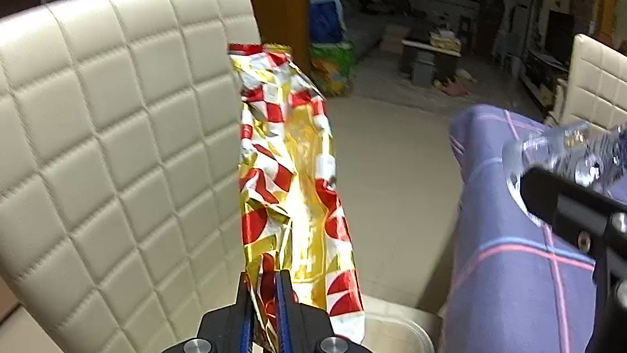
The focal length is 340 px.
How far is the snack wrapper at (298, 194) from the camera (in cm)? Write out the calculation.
Physical span: about 4.3 cm
Edges: (241, 204), (335, 189)
Span in the image = sqrt((335 - 241)^2 + (204 - 189)^2) = 95 px
Depth = focal length * physical span / span in the image = 340 * 4.3 / 95 = 15.4 cm
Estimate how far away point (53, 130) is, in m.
0.231
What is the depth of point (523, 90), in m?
3.173
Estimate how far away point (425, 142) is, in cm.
203.3
